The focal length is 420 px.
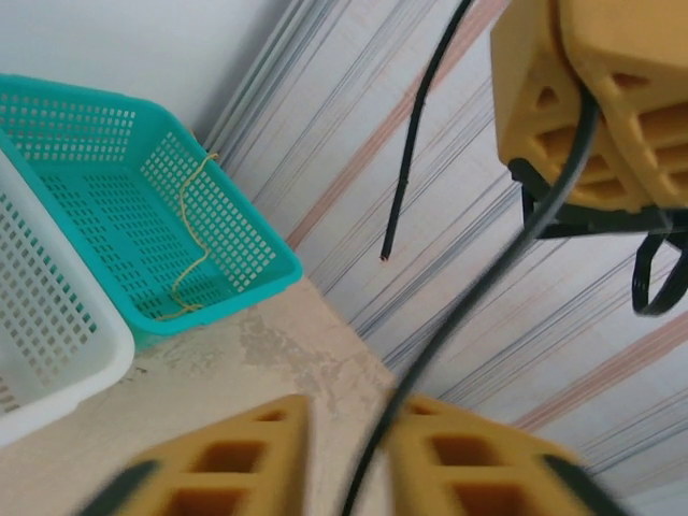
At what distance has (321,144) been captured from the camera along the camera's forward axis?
77.3cm

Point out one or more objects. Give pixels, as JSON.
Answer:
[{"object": "pale yellow wire", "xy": [203, 253]}, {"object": "teal mesh basket", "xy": [108, 194]}]

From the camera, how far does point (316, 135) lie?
774mm

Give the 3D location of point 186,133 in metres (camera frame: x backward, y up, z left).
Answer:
(-0.611, 0.178, 0.224)

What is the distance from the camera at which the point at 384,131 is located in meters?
0.720

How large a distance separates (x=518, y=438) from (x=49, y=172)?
625mm

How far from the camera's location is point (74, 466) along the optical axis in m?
0.337

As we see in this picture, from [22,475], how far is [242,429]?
35.3 cm

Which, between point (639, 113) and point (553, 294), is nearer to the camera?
point (639, 113)

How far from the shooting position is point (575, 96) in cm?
8.0

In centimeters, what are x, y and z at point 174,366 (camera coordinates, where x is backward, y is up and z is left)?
(-46.0, -12.2, 18.2)

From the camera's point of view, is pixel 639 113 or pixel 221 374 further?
pixel 221 374

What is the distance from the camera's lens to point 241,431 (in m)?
0.073

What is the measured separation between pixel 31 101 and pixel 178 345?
32.5cm

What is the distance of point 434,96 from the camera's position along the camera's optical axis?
26.60 inches

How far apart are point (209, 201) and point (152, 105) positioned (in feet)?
0.533

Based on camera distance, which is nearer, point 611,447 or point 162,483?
point 162,483

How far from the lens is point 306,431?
0.075m
